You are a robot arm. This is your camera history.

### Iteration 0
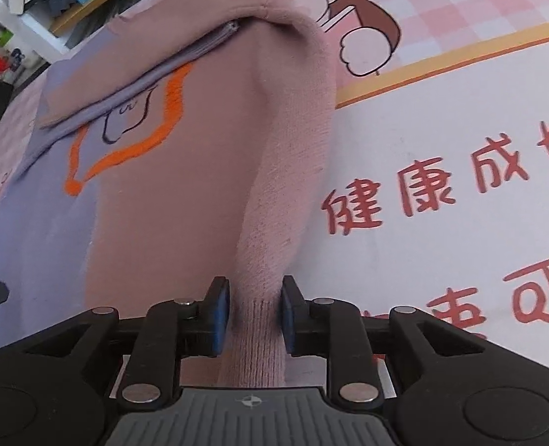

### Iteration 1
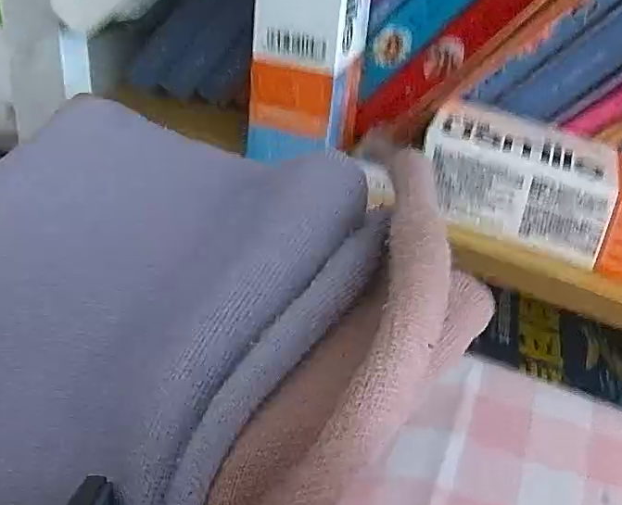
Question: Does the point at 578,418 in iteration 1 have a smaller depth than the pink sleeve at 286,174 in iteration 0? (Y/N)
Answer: N.

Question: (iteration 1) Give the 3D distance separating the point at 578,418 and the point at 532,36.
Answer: About 0.175 m.

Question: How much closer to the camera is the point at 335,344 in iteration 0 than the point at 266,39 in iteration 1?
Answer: 0.225 m.

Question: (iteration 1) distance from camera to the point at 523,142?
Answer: About 0.302 m.

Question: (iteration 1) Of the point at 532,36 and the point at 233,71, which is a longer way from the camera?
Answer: The point at 233,71.

